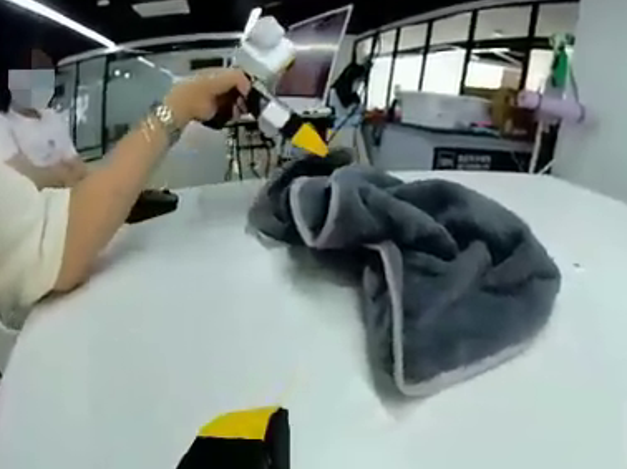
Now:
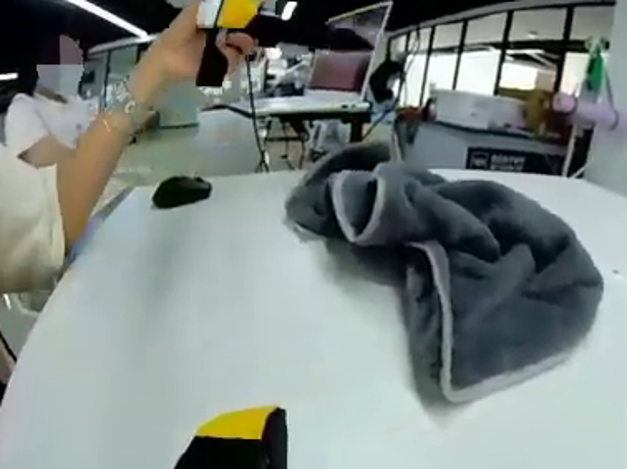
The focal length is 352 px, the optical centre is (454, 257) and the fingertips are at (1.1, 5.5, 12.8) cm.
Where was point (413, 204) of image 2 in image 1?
[368, 206]
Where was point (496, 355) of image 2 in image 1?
[454, 349]
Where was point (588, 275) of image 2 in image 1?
[543, 268]
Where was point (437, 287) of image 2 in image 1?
[388, 285]
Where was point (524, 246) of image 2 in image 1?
[481, 242]
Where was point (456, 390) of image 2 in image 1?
[411, 384]
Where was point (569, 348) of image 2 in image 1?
[527, 340]
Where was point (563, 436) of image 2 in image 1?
[523, 426]
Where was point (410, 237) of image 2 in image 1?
[365, 239]
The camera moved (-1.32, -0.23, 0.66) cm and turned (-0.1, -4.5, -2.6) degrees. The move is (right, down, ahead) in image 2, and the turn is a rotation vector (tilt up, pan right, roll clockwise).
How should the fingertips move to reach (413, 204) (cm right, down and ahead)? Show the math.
In image 1: (368, 206)
Lens distortion: too large to triangulate
Estimated depth ≈ 26.9 cm
Right of the camera = (x − centre x) × depth ÷ focal length = (413 − 454) × 26.9 ÷ 352 = -3.1 cm
Down from the camera = (y − centre y) × depth ÷ focal length = (204 − 257) × 26.9 ÷ 352 = -4.1 cm
From the fingertips = (right, down, depth) − fingertips = (-3.1, -4.1, 26.9) − (1.1, 5.5, 12.8) = (-4.2, -9.6, 14.1) cm
Between the fingers? no
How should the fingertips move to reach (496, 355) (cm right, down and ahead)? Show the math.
In image 1: (454, 349)
Lens distortion: too large to triangulate
Estimated depth ≈ 20.6 cm
Right of the camera ≈ 2.6 cm
Down from the camera ≈ 5.9 cm
From the fingertips = (right, down, depth) − fingertips = (2.6, 5.9, 20.6) − (1.1, 5.5, 12.8) = (1.5, 0.4, 7.8) cm
Between the fingers? no
